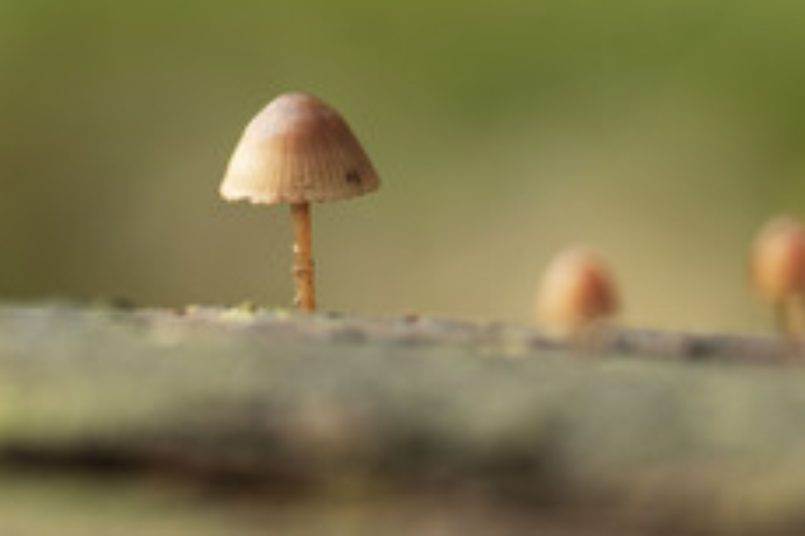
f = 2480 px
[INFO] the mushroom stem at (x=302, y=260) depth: 23.7 centimeters
